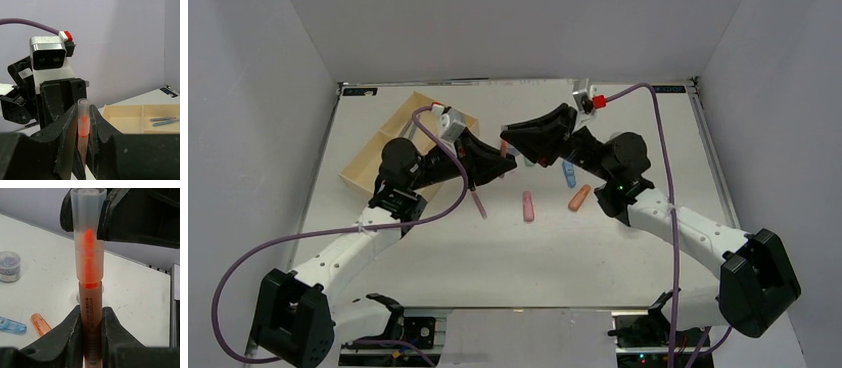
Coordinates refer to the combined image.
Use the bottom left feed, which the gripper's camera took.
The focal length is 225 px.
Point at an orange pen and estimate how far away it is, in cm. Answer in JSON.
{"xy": [89, 261], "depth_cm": 9.5}
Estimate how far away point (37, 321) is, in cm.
47.7
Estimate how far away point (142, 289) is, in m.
0.662
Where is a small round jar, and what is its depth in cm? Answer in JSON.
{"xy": [8, 266], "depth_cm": 51.6}
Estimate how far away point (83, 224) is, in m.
0.084
